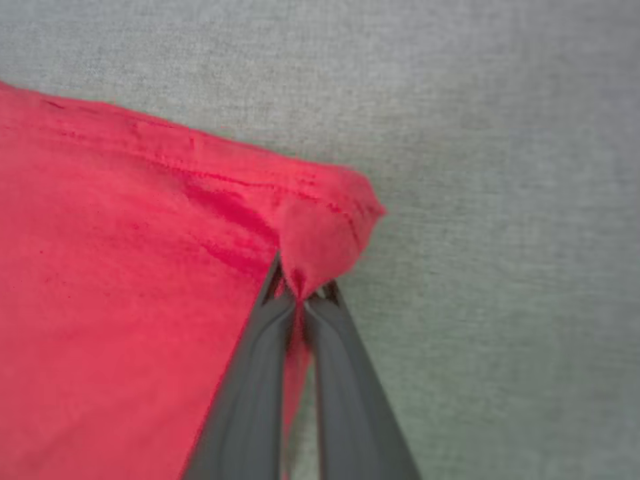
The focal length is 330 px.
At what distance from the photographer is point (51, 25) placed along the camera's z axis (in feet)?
0.504

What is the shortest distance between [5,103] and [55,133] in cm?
3.6

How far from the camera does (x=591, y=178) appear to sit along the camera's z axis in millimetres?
144

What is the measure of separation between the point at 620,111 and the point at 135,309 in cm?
23.1

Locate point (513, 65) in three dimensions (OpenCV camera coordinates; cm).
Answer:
(8.6, -7.8, 14.8)

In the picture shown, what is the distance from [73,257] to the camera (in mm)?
139

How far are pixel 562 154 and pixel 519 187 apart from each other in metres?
0.024

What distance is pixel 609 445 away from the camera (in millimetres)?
142

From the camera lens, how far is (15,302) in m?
0.128

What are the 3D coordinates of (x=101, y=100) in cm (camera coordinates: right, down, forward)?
(-10.7, -6.8, 14.8)

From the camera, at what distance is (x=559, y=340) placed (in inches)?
5.56

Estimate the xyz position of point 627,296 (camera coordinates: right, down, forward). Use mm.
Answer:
(130, 24, 142)

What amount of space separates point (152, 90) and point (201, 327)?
0.114 m

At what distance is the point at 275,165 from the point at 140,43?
9.7 centimetres

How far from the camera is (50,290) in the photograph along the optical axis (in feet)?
0.439

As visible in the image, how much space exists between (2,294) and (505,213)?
0.737ft

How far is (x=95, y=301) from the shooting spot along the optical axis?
0.448 ft

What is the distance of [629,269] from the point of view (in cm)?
14.3
